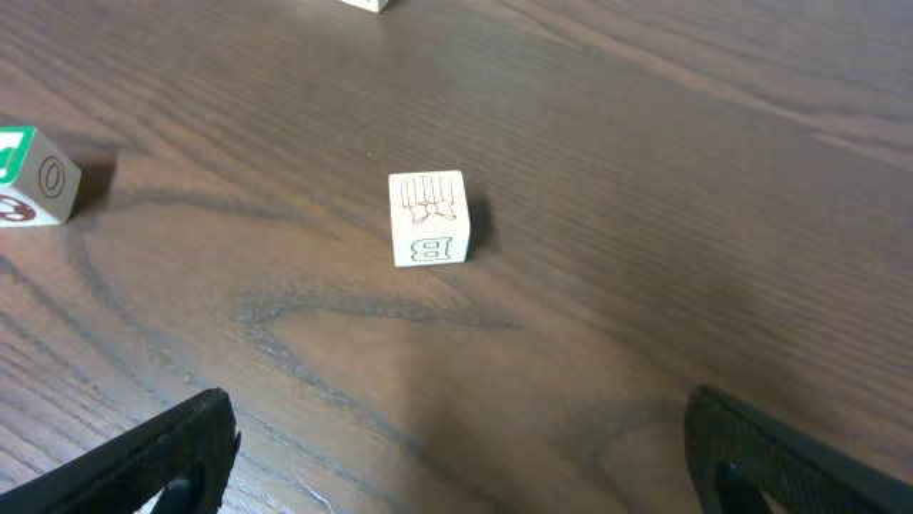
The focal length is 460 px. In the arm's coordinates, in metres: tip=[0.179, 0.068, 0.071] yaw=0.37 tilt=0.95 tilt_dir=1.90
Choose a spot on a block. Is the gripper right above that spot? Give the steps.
Block: at (430, 209)
Spot straight below the gripper: (439, 464)
Error right in the picture ~ -0.006 m
Error up in the picture ~ 0.089 m
Picture right, in the arm's axes = (cos(yaw), sin(yaw)) = (cos(0.37), sin(0.37)) = (0.932, 0.362)
Picture up, in the arm's axes = (-sin(yaw), cos(yaw)) = (-0.362, 0.932)
Move = error right * picture right + error up * picture up = -0.006 * (0.932, 0.362) + 0.089 * (-0.362, 0.932) = (-0.038, 0.081) m
New position = tip + move = (0.179, 0.068) + (-0.038, 0.081) = (0.141, 0.149) m
Length of the move = sqrt((-0.038)**2 + 0.081**2) = 0.089 m
Lined up (within 0.02 m)? 0.089 >= 0.02, so no
